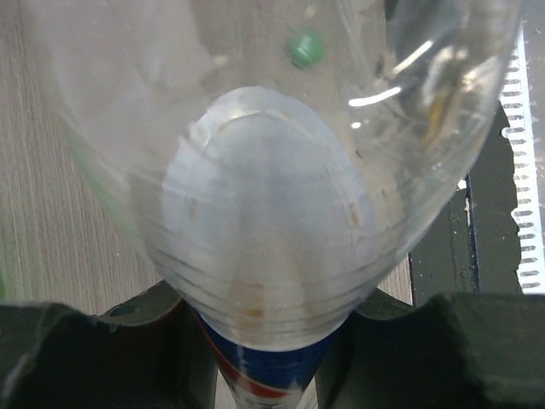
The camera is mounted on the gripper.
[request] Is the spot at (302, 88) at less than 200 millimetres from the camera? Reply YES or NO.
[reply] NO
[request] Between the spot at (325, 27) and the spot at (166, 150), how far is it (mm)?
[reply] Best guess: 172 millimetres.
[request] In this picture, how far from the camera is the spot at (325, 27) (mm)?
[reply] Its depth is about 286 millimetres.
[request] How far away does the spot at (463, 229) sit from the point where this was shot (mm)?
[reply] 300 millimetres.
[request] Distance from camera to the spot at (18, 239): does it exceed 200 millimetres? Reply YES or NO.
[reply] YES
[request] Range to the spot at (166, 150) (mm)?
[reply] Close to 276 millimetres.
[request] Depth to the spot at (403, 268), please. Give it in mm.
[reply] Around 297 millimetres.
